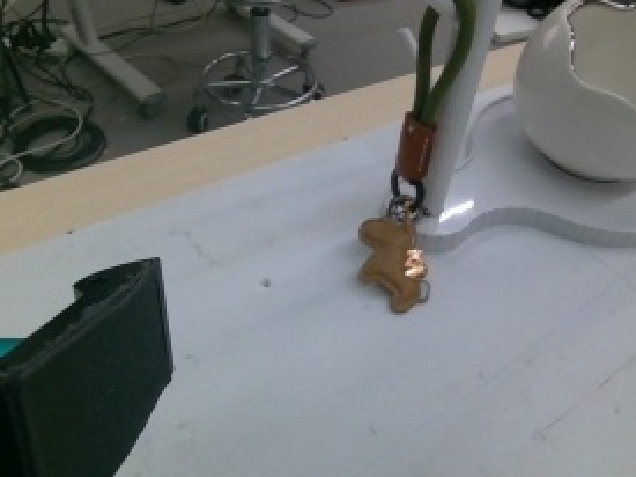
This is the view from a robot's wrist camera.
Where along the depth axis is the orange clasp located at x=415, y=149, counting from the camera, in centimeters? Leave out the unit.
26.7
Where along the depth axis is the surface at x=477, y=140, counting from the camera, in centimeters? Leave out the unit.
37.4
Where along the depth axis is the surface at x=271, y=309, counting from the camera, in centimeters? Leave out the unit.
27.3
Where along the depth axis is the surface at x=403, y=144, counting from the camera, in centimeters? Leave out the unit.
27.3
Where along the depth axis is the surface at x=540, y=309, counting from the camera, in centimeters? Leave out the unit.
28.2
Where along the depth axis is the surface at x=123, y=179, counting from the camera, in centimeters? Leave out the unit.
36.8
